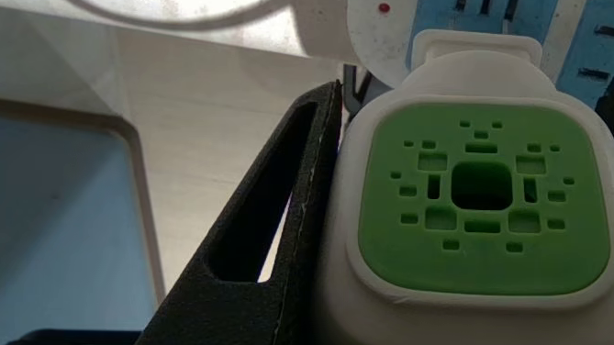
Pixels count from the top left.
* **camera range to the spot at pixel (203, 200):** 1.40 metres
* **the spot at pixel (110, 259) depth from viewpoint:** 1.31 metres
* **lens-to-spot at pixel (163, 50) distance:** 1.16 metres
* **Distance (the spot at pixel (203, 200), the spot at pixel (200, 341)):** 1.34 metres
